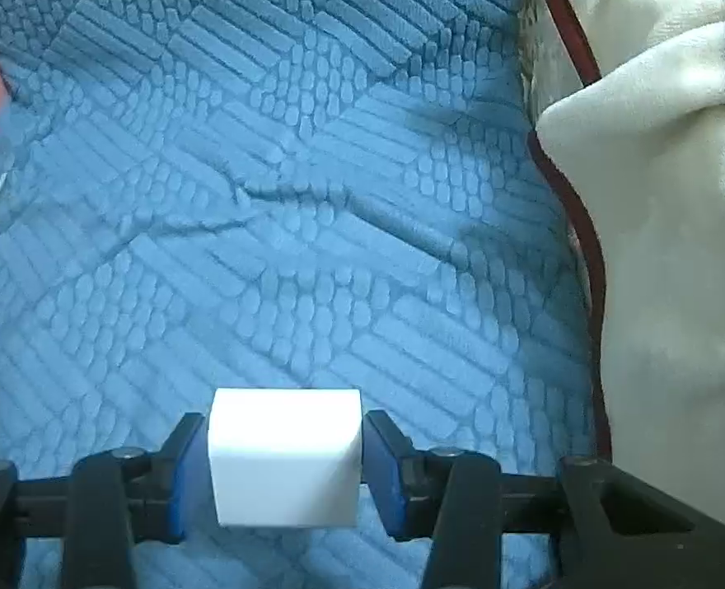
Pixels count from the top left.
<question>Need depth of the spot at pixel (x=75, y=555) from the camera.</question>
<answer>6.3 cm from the camera.</answer>
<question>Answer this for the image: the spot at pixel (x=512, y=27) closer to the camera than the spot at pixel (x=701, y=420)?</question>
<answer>No.</answer>
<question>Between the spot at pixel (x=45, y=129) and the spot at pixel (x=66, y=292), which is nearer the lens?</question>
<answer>The spot at pixel (x=66, y=292) is closer to the camera.</answer>
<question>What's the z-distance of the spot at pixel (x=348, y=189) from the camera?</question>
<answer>About 31.6 cm.</answer>
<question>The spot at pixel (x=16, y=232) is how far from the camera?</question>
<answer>Maybe 30.8 cm.</answer>
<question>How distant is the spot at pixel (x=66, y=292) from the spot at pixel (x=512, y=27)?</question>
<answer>I'd say 30.6 cm.</answer>
